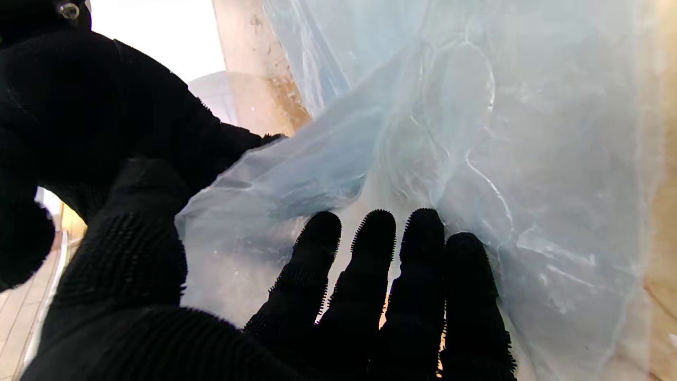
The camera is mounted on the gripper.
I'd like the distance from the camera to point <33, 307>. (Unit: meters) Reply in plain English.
Seen from the camera, point <33, 307> lies at a depth of 0.513 m.
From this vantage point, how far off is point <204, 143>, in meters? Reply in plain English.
Point <204, 143> has a depth from the camera of 0.160 m.
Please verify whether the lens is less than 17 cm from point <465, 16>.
yes
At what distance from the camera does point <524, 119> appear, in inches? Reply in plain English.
Point <524, 119> sits 3.6 in from the camera.
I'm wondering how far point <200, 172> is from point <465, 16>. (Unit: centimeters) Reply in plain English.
The straight-line distance between point <465, 16> and point <200, 172> is 14.1 cm.
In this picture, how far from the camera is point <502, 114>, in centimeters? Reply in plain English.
Along the camera's viewing axis, point <502, 114> is 9.7 cm out.
